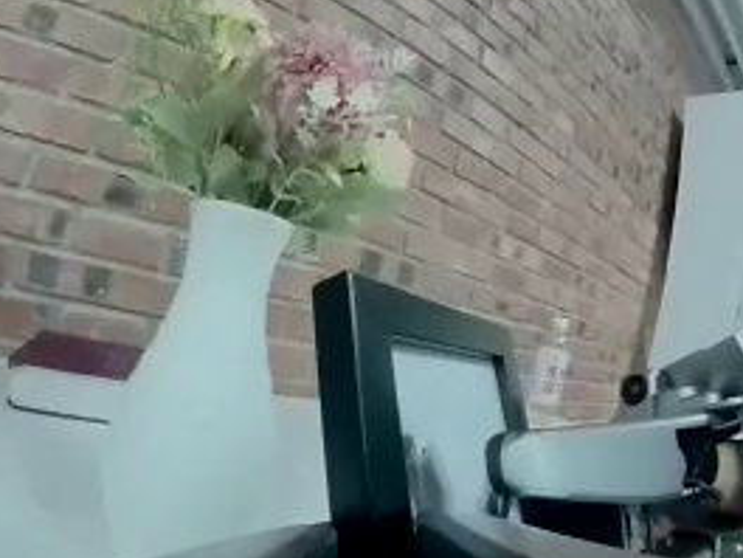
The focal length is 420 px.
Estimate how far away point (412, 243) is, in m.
0.741
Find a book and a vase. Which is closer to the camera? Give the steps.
Book: at (74, 376), depth ~ 33.4 cm
Vase: at (204, 370), depth ~ 20.5 cm
Depths: 20.5 < 33.4
Answer: vase
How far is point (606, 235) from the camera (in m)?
1.147
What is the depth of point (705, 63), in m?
1.671
